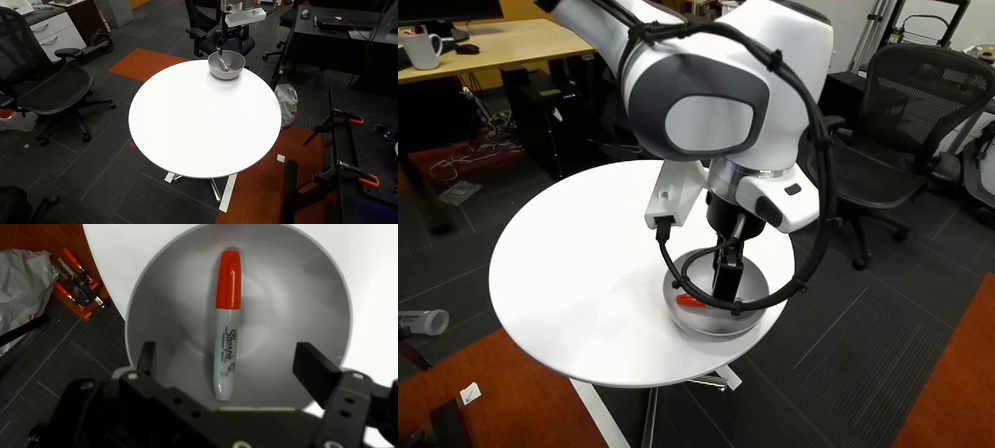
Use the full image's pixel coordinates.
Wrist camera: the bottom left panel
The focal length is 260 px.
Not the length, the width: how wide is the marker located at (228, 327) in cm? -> approximately 2.0 centimeters
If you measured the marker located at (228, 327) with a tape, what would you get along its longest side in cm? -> approximately 13.6 centimeters
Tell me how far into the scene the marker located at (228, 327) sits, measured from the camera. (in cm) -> approximately 23.0 centimeters
